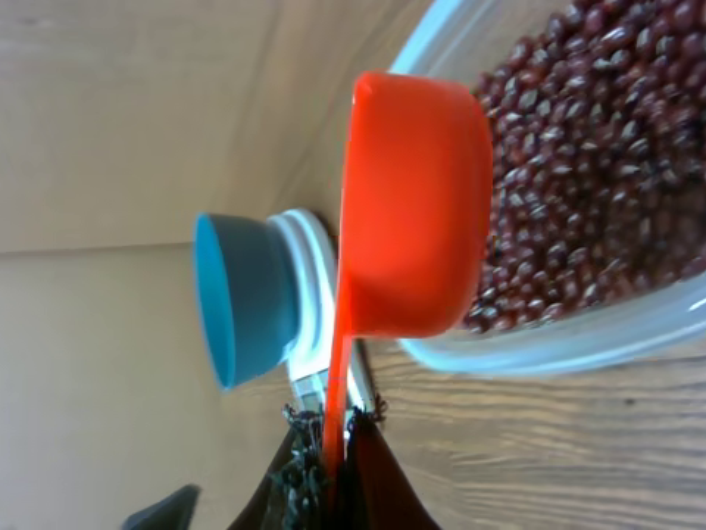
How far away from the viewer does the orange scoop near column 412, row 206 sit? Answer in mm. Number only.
92

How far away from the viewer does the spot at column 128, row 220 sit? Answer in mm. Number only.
961

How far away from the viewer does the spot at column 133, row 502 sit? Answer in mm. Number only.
1031

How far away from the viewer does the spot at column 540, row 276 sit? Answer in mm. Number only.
170

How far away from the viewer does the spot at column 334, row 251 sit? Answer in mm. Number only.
423

